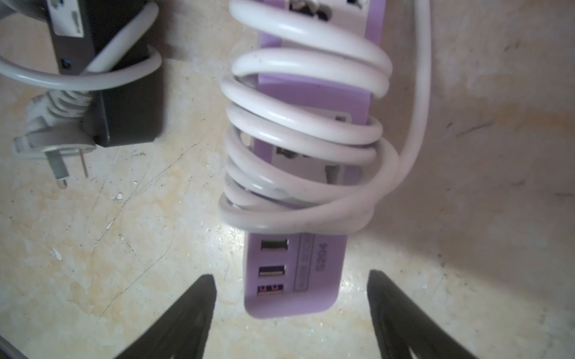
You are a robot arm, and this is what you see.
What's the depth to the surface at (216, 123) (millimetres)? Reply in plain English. The range from the camera to the surface at (216, 123) is 154 mm.
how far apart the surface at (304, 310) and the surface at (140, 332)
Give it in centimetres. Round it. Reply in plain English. Straight-line distance, the surface at (304, 310) to the surface at (140, 332): 20 cm.
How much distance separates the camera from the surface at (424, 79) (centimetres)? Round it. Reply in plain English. In camera coordinates, the surface at (424, 79) has a depth of 12 cm.
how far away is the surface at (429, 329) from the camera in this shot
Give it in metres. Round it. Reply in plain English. Along the camera's viewing axis, the surface at (429, 329) is 0.06 m out.
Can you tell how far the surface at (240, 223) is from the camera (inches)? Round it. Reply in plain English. From the lens, the surface at (240, 223) is about 3 in away.
